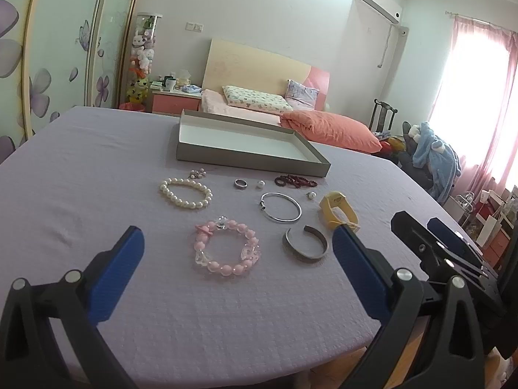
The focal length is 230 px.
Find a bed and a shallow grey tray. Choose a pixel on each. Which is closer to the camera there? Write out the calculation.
Bed: at (314, 123), depth ≈ 145.1 cm
Shallow grey tray: at (240, 152), depth ≈ 41.9 cm
Compare the depths: 41.9 < 145.1
Closer to the camera: shallow grey tray
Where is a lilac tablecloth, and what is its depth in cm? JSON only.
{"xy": [55, 190], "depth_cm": 24.3}
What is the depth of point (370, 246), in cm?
31.0
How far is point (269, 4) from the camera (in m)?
2.02
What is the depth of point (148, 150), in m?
0.41
